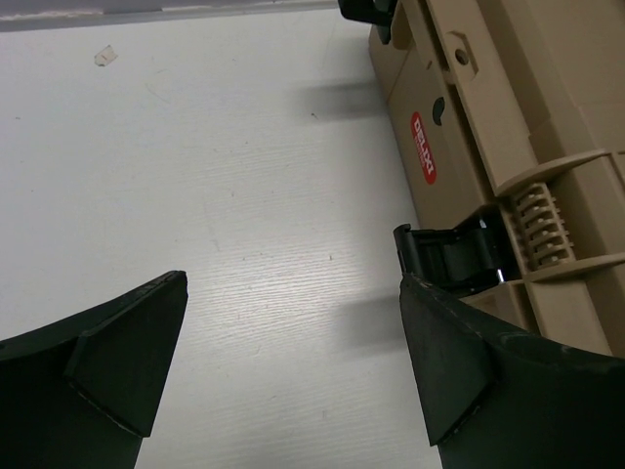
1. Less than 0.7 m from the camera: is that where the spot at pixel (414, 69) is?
yes
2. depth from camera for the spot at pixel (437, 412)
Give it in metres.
0.108 m or so.
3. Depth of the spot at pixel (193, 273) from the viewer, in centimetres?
The spot at pixel (193, 273) sits about 38.8 cm away.
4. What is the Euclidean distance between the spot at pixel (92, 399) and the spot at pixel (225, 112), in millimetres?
About 413 mm, straight-line.
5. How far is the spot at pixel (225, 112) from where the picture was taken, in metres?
0.453 m, roughly.
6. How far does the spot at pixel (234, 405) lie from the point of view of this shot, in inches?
Depth: 13.9 in.
